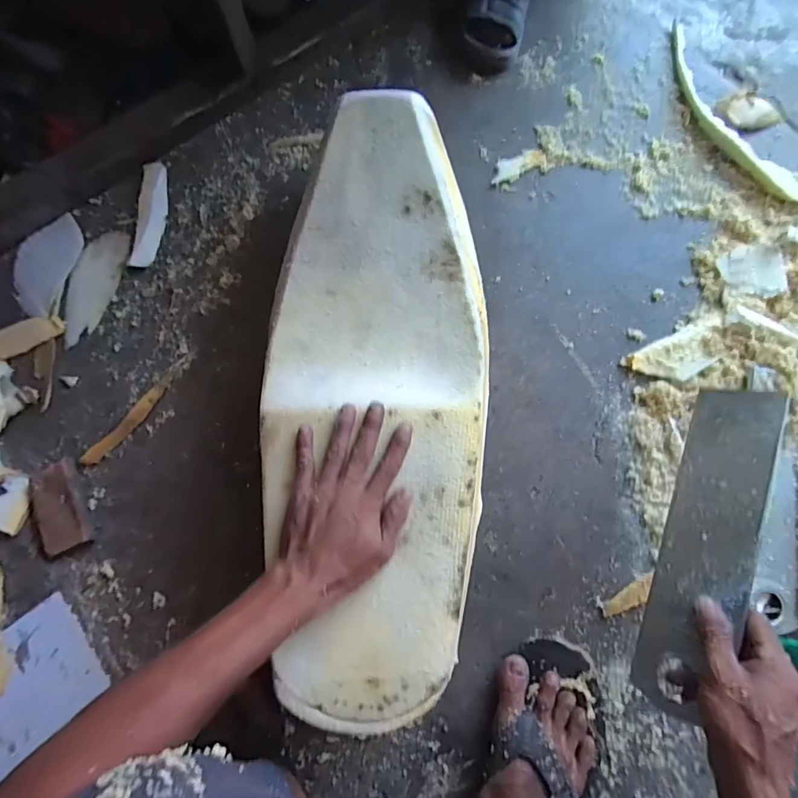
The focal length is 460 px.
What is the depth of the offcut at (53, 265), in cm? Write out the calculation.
Edge pixels: (68, 213), (27, 316)
Physical size ≈ 16.5 cm
Apparent size = √((68 − 27)² + (316 − 213)²) = 111 px
Depth = focal length × physical size / apparent size = 460 × 16.5 / 111 = 68.4 cm
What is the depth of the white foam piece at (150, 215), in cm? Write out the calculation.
Edge pixels: (160, 162), (142, 268)
Physical size ≈ 16.4 cm
Apparent size = √((160 − 142)² + (268 − 162)²) = 108 px
Depth = focal length × physical size / apparent size = 460 × 16.4 / 108 = 69.9 cm
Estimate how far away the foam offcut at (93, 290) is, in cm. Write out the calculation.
Edge pixels: (115, 231), (66, 348)
Physical size ≈ 18.7 cm
Apparent size = √((115 − 66)² + (348 − 231)²) = 127 px
Depth = focal length × physical size / apparent size = 460 × 18.7 / 127 = 67.7 cm
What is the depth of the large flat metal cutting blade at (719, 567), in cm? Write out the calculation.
Edge pixels: (773, 393), (692, 724)
Physical size ≈ 32.0 cm
Apparent size = √((773 − 692)² + (724 − 393)²) = 341 px
Depth = focal length × physical size / apparent size = 460 × 32.0 / 341 = 43.2 cm
